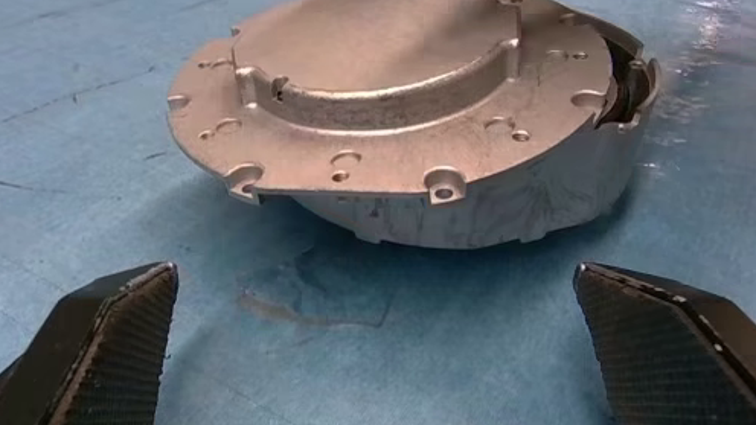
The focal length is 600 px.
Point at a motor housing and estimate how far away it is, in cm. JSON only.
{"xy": [509, 194], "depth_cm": 11.1}
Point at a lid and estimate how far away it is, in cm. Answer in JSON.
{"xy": [372, 81], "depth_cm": 11.3}
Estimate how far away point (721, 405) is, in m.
0.066
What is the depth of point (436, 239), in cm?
11.4
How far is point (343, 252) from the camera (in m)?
0.140
